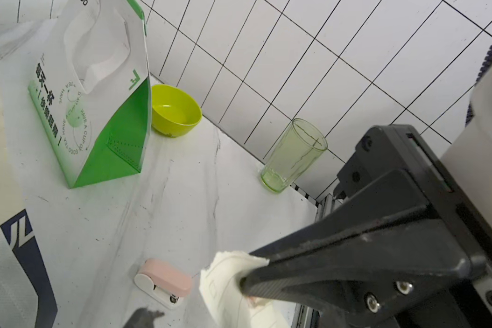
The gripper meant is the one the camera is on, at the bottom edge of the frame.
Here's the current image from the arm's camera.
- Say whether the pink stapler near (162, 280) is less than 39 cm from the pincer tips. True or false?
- true
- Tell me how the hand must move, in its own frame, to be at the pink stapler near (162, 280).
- left by 8.0 cm; down by 22.2 cm; forward by 20.7 cm
